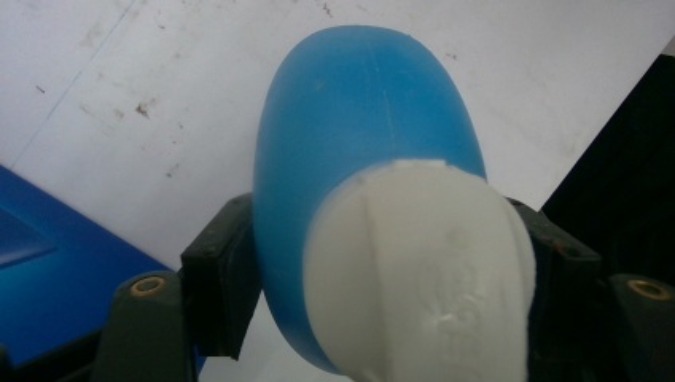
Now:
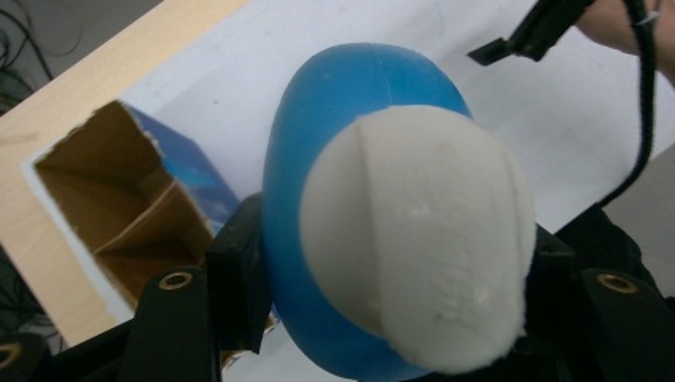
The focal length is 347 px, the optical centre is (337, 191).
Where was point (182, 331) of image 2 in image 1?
on the gripper
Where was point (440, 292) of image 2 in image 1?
moved
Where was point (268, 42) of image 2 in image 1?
out of view
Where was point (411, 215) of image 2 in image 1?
moved
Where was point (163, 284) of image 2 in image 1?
on the gripper
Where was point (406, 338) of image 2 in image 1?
moved
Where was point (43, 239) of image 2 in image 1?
out of view
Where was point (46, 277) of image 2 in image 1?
out of view
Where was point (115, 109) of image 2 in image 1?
out of view
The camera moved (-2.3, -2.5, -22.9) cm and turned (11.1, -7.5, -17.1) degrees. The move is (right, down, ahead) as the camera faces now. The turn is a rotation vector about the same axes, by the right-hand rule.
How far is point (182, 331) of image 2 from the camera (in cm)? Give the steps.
Match in image 1: it moves with the camera, so can't triangulate
Depth: about 5.6 cm
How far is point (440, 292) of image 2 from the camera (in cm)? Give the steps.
Match in image 1: it moved, so can't triangulate
Depth: about 5.3 cm
